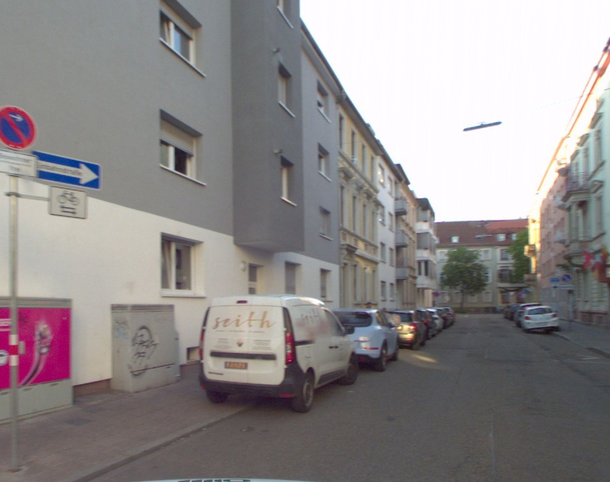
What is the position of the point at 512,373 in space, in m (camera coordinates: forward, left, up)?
(11.42, -4.59, -3.06)

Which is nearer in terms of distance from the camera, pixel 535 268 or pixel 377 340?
pixel 377 340

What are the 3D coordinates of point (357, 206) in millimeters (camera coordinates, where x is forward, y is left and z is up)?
(27459, -2595, 1797)

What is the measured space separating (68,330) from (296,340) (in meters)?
3.44

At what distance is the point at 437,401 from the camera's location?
765cm

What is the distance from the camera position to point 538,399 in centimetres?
834

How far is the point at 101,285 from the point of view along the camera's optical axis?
7602 millimetres

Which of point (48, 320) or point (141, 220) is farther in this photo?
point (141, 220)

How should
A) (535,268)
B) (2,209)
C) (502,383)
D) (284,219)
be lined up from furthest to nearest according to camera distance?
1. (535,268)
2. (284,219)
3. (502,383)
4. (2,209)

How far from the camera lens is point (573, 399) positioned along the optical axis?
332 inches

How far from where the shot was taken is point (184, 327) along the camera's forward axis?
9.92 metres

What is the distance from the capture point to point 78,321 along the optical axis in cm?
698

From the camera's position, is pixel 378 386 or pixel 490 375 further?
pixel 490 375

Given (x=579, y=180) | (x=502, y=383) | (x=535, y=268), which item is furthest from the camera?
(x=535, y=268)

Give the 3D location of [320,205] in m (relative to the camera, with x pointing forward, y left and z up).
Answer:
(20.31, -0.41, 1.41)

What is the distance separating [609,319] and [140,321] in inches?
1131

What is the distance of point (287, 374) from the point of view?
21.2 feet

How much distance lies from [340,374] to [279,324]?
2741mm

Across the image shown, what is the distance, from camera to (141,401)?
6.82m

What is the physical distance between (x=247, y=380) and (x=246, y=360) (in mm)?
294

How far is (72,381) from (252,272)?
8.36 meters

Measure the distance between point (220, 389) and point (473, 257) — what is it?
82367 mm

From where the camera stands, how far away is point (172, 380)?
28.3ft
